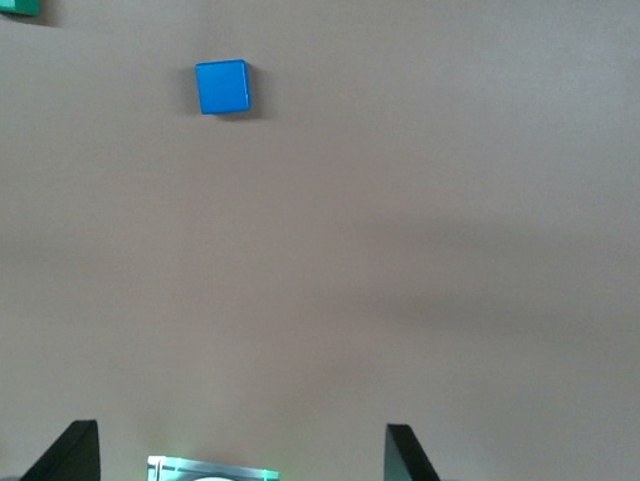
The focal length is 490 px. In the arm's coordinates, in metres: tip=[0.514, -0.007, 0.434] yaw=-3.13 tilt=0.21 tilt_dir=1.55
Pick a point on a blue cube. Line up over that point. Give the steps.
Blue cube: pixel (221, 79)
Going straight down, the gripper lands at: (268, 190)
Offset right in the picture ≈ -0.044 m
Offset up in the picture ≈ 0.123 m
Picture right, in the arm's axes = (cos(yaw), sin(yaw)) = (cos(-3.13), sin(-3.13)) = (-1.000, -0.012)
Picture up, in the arm's axes = (-sin(yaw), cos(yaw)) = (0.012, -1.000)
Move = offset right * picture right + offset up * picture up = -0.044 * (-1.000, -0.012) + 0.123 * (0.012, -1.000) = (0.045, -0.122) m
Goal = tip + move = (0.514, -0.007) + (0.045, -0.122) = (0.559, -0.129) m
Length of the move = sqrt(0.045^2 + (-0.122)^2) = 0.130 m
Already lined up (within 0.02 m)? 0.130 >= 0.02, so no
